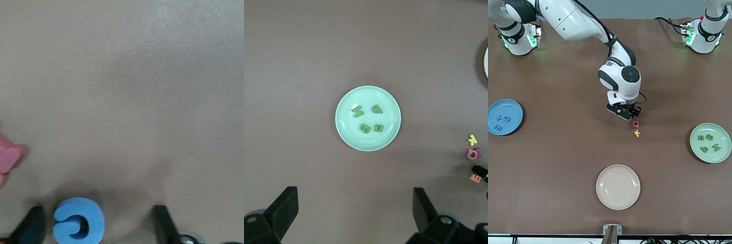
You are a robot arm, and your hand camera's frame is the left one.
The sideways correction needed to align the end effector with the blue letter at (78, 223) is 1.1cm to the left.
